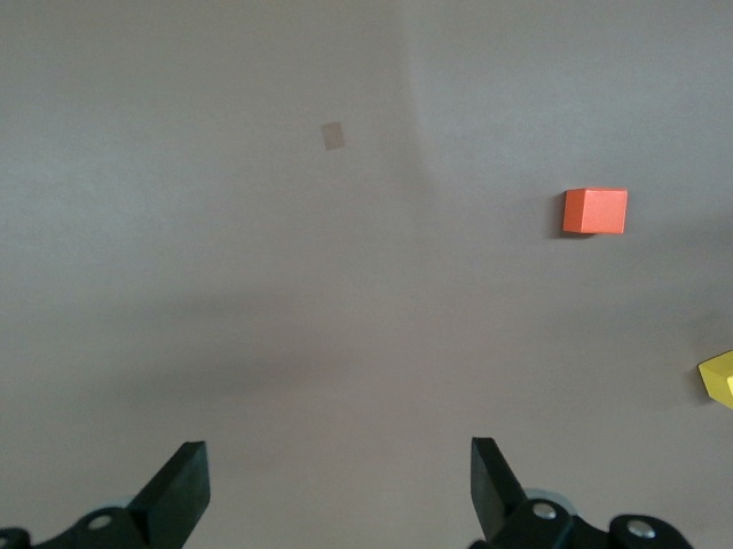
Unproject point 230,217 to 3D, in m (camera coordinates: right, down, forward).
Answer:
(-0.166, -0.074, 0.529)

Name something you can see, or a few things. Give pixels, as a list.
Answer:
- yellow cube (719, 378)

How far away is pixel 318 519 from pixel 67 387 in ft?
1.22

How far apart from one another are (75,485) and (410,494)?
1.467ft

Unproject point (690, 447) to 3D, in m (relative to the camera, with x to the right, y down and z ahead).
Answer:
(0.427, 0.225, 0.587)

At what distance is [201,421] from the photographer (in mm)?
572

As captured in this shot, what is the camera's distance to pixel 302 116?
0.51 m

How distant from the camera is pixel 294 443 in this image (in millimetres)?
579

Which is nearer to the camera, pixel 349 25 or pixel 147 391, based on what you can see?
pixel 349 25

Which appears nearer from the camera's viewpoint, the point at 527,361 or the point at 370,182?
the point at 370,182

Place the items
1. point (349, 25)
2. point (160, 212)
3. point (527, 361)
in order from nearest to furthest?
point (349, 25), point (160, 212), point (527, 361)

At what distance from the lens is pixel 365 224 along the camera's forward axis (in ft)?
1.75

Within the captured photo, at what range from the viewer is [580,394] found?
0.57m

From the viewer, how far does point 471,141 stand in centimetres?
51.8

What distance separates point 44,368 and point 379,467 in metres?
0.45

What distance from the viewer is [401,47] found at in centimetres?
50.0

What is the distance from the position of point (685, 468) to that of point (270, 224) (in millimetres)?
634

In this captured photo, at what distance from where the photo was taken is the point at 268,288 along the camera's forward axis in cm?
54.4
